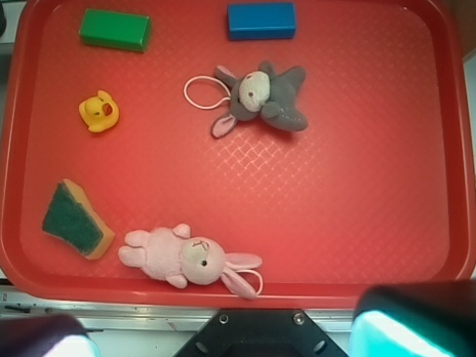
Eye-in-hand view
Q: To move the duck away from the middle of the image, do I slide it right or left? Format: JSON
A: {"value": "left"}
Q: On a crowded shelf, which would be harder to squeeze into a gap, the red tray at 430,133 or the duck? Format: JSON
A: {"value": "the red tray"}
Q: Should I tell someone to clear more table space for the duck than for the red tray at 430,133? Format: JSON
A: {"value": "no"}
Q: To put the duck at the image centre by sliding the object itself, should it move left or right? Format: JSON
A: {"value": "right"}
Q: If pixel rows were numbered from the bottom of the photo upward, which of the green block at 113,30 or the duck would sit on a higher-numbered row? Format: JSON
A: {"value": "the green block"}
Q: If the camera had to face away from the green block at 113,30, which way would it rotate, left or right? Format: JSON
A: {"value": "right"}
